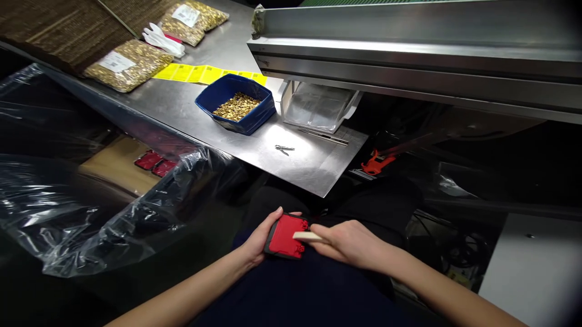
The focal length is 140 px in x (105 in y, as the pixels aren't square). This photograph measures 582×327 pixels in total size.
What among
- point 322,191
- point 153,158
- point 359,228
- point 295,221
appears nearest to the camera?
point 359,228

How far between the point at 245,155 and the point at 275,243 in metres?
0.286

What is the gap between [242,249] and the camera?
0.894 ft

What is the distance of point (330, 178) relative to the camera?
40.2cm

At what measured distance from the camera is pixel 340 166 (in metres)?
0.412

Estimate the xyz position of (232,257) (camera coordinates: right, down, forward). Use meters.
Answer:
(-0.118, 0.230, 0.265)

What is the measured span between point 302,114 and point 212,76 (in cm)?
35.1

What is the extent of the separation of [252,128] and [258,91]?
0.142 m

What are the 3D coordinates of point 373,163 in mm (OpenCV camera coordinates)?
(260, 0, 488)

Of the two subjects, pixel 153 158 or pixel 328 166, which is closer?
pixel 328 166

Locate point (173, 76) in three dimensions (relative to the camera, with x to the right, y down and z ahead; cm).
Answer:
(-41.3, -38.5, 48.2)

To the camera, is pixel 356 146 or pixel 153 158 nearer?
pixel 356 146

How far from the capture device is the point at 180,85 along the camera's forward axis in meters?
0.478

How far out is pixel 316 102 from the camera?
44.7 cm

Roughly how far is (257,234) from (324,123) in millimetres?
401

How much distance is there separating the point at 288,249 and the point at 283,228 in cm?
4.7

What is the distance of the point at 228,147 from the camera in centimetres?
41.2

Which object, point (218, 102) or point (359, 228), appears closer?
point (359, 228)

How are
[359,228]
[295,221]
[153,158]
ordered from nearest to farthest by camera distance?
[359,228]
[295,221]
[153,158]

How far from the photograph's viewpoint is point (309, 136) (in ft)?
1.423

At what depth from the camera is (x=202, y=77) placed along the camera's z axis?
473 mm

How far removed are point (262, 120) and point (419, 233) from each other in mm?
1252

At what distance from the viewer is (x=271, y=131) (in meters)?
0.434
